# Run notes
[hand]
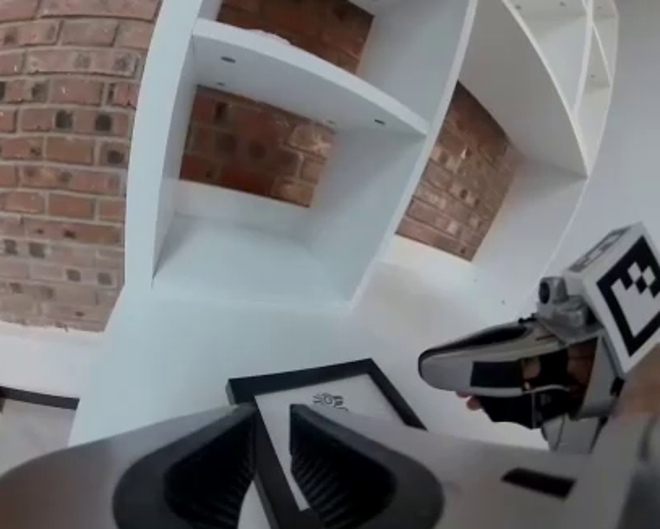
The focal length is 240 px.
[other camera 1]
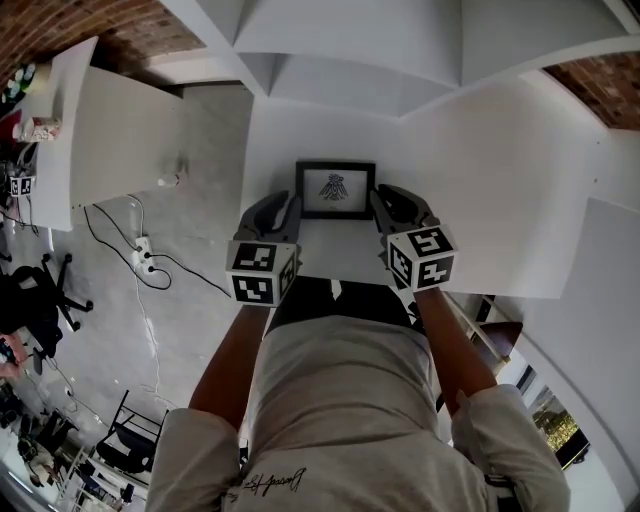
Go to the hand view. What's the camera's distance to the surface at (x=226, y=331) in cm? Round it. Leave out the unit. 21
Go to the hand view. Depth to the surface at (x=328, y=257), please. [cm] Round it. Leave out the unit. 41
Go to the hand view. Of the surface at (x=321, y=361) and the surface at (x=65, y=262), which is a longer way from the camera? surface at (x=65, y=262)
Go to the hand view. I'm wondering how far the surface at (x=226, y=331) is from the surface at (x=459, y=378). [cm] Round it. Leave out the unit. 20
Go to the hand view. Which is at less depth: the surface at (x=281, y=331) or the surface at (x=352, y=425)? surface at (x=352, y=425)
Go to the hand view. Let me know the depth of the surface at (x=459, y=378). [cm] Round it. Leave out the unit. 16
